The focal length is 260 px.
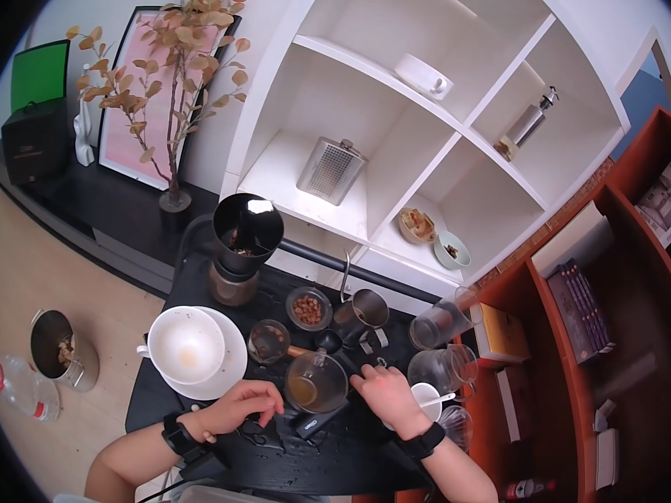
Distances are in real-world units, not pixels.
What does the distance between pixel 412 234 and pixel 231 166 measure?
1.634ft

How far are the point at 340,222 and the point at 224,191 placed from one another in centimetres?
29.4

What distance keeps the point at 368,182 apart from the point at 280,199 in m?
0.36

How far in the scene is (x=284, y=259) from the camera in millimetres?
990

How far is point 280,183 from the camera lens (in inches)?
25.19

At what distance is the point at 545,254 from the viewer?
514 millimetres

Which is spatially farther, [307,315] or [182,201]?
[182,201]

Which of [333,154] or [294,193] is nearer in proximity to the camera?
[333,154]

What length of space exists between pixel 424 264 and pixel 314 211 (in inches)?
13.26

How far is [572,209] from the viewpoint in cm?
47.2

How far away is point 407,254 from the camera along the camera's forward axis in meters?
0.69

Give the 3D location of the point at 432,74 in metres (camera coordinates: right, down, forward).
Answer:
(0.162, -0.311, 0.351)

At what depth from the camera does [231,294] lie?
38.6 cm

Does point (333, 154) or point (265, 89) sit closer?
point (265, 89)

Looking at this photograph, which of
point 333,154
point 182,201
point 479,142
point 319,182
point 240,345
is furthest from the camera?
point 182,201

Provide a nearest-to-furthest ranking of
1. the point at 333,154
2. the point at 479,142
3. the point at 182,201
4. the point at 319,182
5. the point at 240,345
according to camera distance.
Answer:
the point at 240,345 < the point at 479,142 < the point at 333,154 < the point at 319,182 < the point at 182,201

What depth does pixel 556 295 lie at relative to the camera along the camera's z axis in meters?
0.48

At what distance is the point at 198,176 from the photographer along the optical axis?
960 millimetres

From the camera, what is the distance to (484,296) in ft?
2.35

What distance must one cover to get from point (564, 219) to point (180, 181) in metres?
1.38

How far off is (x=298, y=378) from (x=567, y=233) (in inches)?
27.79

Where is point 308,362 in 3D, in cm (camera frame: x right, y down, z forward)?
(-4.2, 16.5, 35.9)

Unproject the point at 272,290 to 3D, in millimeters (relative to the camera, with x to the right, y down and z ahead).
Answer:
(-120, 73, 476)
